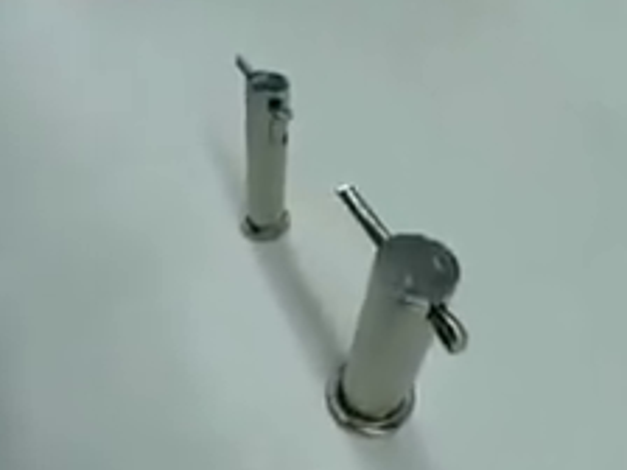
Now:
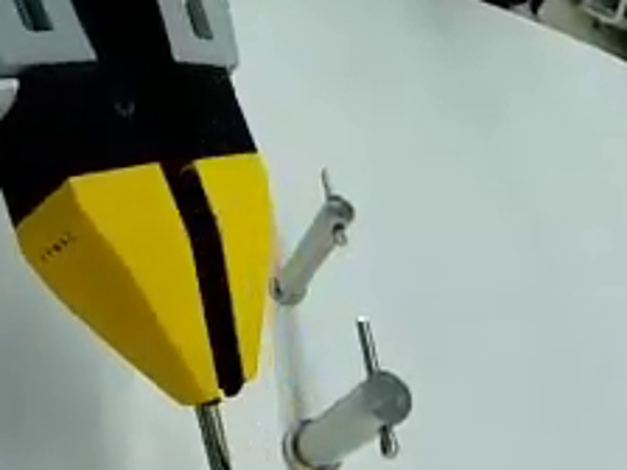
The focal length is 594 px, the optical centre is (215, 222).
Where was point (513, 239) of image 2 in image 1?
[509, 81]
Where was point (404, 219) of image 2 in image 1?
[377, 105]
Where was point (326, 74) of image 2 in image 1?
[235, 8]
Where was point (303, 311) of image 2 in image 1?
[295, 236]
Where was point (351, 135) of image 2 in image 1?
[283, 50]
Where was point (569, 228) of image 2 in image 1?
[564, 52]
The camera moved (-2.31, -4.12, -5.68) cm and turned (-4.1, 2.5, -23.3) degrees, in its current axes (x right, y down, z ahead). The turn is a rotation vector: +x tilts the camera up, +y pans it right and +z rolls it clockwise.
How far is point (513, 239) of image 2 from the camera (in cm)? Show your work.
Match in image 1: (509, 81)
Lens distortion: too large to triangulate
Depth ≈ 34.9 cm
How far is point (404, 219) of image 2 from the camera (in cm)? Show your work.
Match in image 1: (377, 105)
Lens distortion: too large to triangulate
Depth ≈ 33.1 cm
